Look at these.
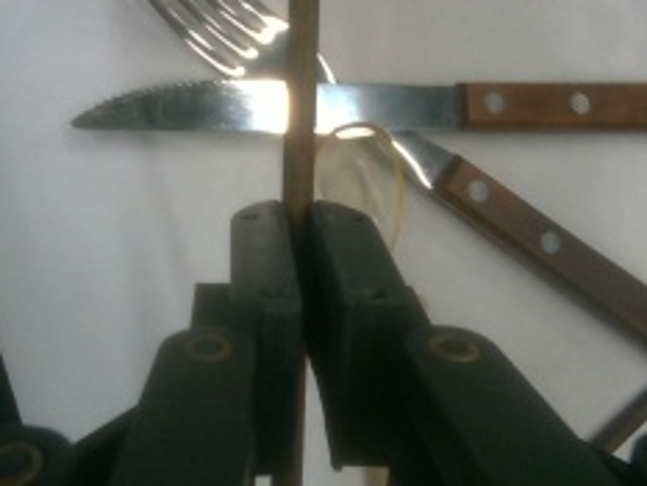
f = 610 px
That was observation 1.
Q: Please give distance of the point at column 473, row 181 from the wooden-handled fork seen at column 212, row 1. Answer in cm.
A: 9.1
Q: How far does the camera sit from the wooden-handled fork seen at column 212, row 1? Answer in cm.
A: 16.7
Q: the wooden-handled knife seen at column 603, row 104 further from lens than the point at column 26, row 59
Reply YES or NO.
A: YES
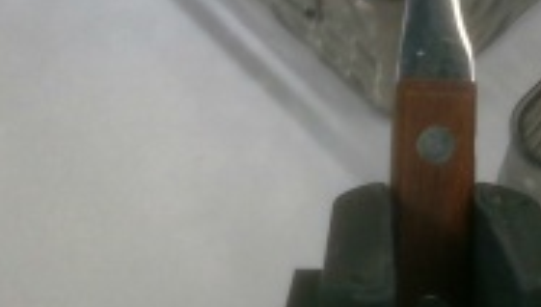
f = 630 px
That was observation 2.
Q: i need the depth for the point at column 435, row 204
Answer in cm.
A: 8.2
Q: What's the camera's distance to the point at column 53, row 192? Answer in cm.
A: 24.5
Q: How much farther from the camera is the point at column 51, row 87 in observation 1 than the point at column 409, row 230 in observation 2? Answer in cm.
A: 7.2
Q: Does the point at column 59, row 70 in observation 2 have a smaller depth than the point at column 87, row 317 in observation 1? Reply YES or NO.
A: NO
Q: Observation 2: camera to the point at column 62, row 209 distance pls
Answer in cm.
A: 24.1
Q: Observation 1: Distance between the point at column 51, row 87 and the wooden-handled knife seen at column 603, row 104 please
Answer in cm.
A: 15.9
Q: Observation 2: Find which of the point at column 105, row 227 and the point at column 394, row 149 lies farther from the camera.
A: point at column 105, row 227
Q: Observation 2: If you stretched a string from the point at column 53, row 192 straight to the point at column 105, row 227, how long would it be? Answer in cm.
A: 2.5
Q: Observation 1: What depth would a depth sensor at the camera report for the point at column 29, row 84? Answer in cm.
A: 15.4
